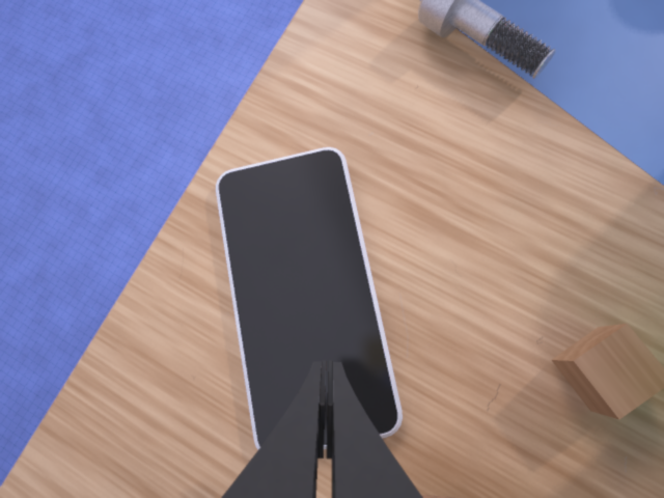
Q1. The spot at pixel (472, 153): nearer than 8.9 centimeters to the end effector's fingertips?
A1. No.

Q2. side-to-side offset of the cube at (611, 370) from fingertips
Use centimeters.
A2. Right 11.2 centimeters.

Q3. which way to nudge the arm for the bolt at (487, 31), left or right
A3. Right.

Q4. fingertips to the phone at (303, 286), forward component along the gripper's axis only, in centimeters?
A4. 5.9 centimeters.

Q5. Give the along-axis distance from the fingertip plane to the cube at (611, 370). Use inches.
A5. 0.7 inches.

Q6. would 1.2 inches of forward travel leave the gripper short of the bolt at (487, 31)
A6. Yes.

